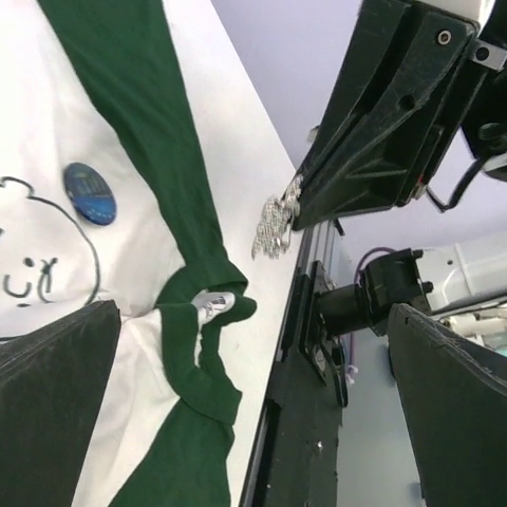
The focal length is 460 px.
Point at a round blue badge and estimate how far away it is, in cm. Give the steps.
Position in the image: (88, 190)
Edges: (73, 163), (106, 224)
Apparent span = √((106 − 73)² + (224 − 163)²) = 69 px
True span ≈ 4.3 cm
Distance from the camera = focal length × true span ÷ apparent span = 460 × 4.3 ÷ 69 = 28.7 cm
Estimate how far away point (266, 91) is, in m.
0.77
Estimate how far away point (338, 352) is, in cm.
63.2
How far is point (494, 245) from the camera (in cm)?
53.9
